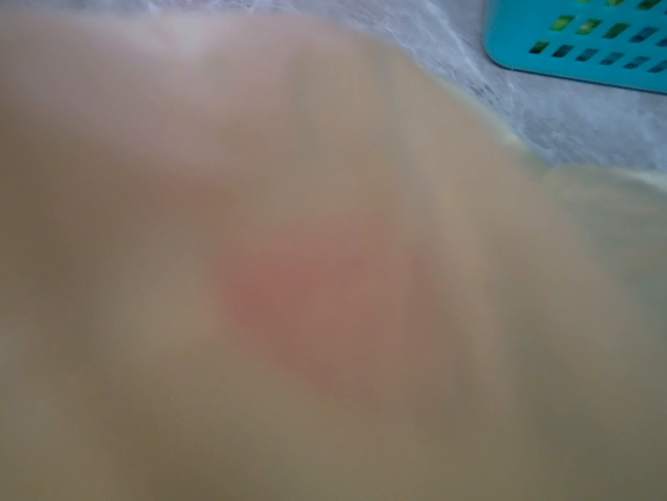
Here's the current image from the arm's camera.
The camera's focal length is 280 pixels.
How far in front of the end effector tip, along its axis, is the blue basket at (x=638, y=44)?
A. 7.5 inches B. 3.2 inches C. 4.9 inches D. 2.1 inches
B. 3.2 inches
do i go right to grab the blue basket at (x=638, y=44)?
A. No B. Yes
B. Yes
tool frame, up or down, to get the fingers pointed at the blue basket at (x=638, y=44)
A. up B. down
A. up
